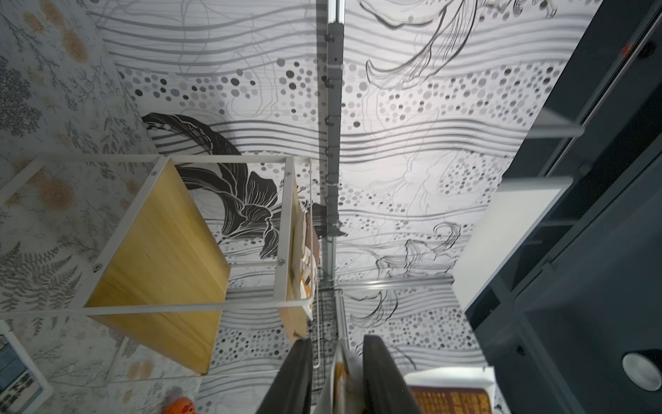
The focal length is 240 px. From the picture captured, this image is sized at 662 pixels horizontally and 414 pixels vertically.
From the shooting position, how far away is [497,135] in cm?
63.4

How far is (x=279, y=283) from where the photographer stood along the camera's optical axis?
23.3 centimetres

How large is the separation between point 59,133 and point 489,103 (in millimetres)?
813

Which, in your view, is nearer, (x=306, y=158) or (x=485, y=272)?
(x=306, y=158)

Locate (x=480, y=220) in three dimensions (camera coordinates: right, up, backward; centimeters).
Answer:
(54.3, -4.8, -86.7)

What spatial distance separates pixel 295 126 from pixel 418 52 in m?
0.300

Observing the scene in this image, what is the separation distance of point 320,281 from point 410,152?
23.32 inches

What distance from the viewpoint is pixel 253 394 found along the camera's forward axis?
2.491 ft

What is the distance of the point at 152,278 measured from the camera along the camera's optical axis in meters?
0.298

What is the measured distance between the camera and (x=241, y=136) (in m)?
0.587

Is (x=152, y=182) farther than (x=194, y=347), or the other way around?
(x=194, y=347)

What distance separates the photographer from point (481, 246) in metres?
0.967

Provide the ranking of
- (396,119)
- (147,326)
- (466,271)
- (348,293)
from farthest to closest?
(466,271) → (348,293) → (396,119) → (147,326)

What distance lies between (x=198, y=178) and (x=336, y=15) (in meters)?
0.491

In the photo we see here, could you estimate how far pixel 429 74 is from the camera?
20.52 inches

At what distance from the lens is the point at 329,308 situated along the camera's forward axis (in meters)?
0.931

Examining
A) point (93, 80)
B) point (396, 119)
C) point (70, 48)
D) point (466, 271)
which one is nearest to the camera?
point (70, 48)

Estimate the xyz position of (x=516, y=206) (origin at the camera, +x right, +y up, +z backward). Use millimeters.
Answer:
(653, 2, -836)

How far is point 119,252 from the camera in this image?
0.251 m

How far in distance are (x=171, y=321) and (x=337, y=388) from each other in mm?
360

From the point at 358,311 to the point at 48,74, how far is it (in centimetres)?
96.8

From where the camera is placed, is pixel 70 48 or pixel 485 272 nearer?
pixel 70 48

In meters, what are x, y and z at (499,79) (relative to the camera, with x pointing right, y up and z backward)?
(0.381, 0.268, -0.542)
